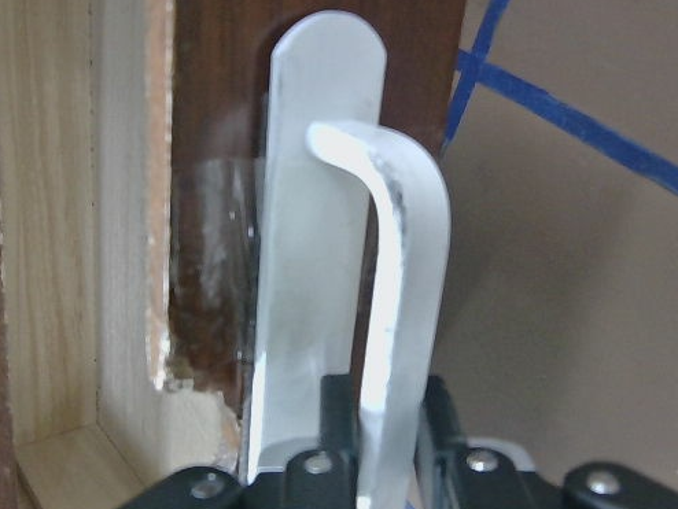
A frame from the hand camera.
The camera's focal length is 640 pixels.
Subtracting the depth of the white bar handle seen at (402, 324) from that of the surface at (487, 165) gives 0.176 m.
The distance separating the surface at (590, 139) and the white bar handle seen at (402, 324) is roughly 0.173 m.
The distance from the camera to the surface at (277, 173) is 0.128 m.
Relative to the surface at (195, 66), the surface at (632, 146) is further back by 0.129 m.
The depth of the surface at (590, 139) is 0.258 m.
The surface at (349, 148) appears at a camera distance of 0.121 m.
